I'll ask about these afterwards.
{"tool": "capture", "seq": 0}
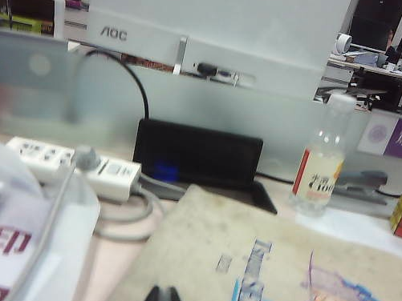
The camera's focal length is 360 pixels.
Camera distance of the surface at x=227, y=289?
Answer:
0.385 m.
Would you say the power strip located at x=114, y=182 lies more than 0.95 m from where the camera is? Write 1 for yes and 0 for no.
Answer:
0
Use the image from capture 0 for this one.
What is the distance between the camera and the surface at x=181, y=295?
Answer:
0.365 m.
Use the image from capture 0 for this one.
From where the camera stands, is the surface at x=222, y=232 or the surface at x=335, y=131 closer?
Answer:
The surface at x=222, y=232.
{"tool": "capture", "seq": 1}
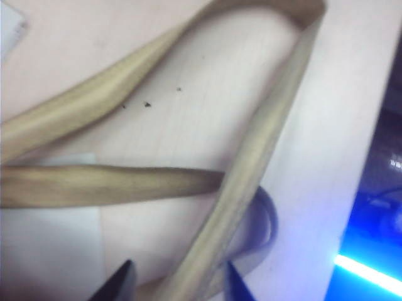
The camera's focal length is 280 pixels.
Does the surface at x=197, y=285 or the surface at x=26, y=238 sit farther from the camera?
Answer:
The surface at x=26, y=238.
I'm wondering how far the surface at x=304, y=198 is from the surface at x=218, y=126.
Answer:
0.073 m.
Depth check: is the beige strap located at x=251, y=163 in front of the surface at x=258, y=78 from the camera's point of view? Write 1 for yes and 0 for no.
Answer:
1
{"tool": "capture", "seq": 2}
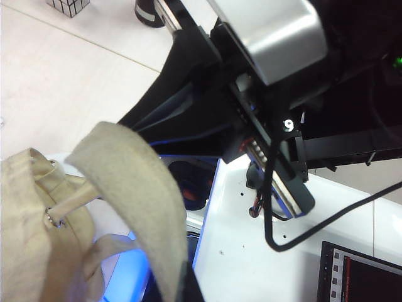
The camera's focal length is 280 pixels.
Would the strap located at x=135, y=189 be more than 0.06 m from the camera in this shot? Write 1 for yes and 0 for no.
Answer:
1
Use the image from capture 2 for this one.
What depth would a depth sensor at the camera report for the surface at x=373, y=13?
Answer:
0.157 m.
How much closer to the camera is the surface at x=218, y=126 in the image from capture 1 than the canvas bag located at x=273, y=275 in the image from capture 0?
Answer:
0.241 m.
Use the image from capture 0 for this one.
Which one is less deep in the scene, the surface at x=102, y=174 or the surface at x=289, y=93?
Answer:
The surface at x=102, y=174.
